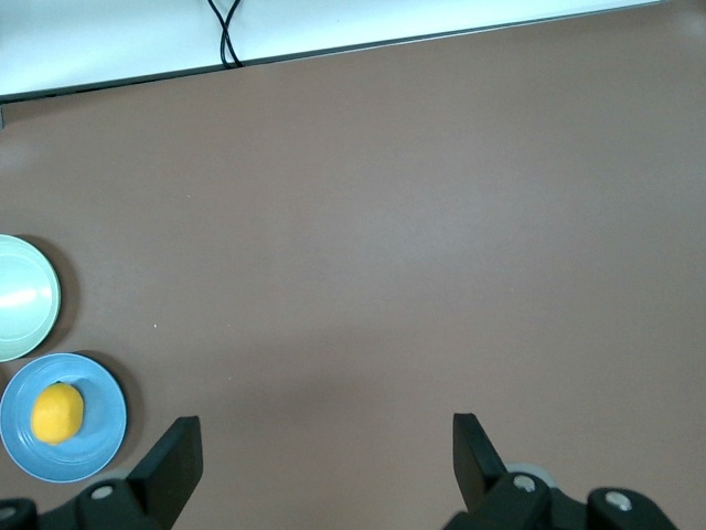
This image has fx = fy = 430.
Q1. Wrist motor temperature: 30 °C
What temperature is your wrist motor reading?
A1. 30 °C

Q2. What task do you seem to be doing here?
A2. I seem to be moving food or dishes around on a tabletop, though the exact task isn't clear.

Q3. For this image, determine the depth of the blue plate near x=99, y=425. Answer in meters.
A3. 0.661 m

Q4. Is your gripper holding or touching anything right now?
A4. No, the gripper is open with nothing between its fingers.

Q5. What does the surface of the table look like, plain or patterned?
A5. Plain, smooth brownish-grey

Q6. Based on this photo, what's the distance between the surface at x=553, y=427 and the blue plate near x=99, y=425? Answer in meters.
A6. 0.703 m

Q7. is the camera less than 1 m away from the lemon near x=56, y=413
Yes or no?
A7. Yes

